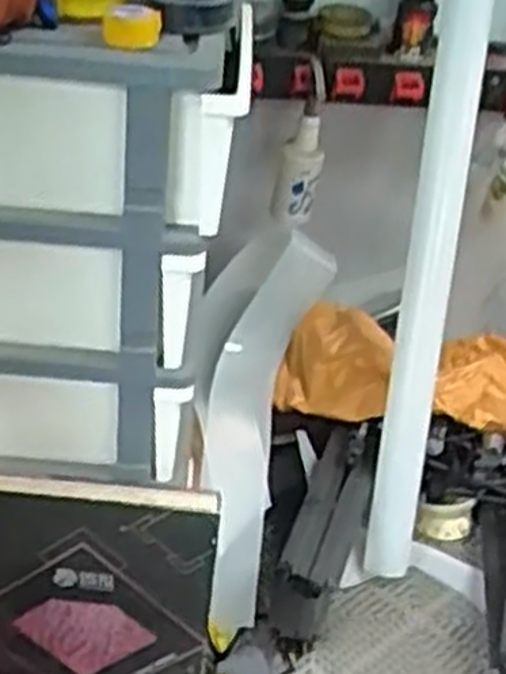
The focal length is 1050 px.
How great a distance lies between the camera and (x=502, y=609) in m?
1.51

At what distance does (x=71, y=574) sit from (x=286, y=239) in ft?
2.08

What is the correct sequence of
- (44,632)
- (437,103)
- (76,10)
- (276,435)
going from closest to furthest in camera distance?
(76,10) → (44,632) → (437,103) → (276,435)

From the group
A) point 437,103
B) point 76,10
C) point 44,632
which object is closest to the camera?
point 76,10

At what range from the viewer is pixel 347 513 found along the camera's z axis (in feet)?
5.15

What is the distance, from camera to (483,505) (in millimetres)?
1686

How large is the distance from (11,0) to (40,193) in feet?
0.64

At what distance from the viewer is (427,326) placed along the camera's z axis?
1.61m

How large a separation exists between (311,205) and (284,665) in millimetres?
717

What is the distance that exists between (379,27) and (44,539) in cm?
85.2

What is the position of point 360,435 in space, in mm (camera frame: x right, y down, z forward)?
(168, 157, 1668)

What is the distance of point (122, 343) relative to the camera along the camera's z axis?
3.965ft

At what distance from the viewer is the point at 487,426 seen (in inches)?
67.16

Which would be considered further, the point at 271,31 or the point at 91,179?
the point at 271,31

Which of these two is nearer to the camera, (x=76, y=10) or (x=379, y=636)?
(x=76, y=10)

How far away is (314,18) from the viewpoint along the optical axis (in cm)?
154.9

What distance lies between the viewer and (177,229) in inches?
44.73

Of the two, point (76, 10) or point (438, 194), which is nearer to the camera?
point (76, 10)

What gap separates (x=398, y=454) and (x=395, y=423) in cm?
5.1

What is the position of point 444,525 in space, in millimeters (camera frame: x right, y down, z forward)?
(314, 310, 1729)

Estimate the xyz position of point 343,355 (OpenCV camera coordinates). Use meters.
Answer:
(0.143, 0.033, 1.707)

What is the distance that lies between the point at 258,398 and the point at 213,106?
0.76 meters

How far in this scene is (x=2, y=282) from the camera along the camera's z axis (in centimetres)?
118.4
